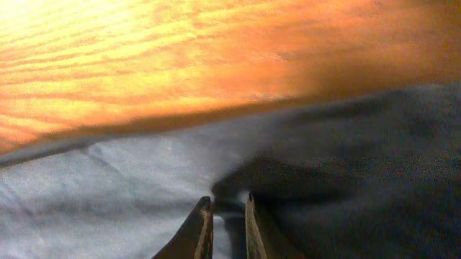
1. Identify whether the shorts at (323, 165) is left or right of the gripper in the image. Use a full sentence.
Horizontally, the shorts at (323, 165) is offset from the gripper to the right.
2. Range to the shorts at (323, 165)? Use a full sentence.
From where the picture was taken, the shorts at (323, 165) is about 8.6 cm away.
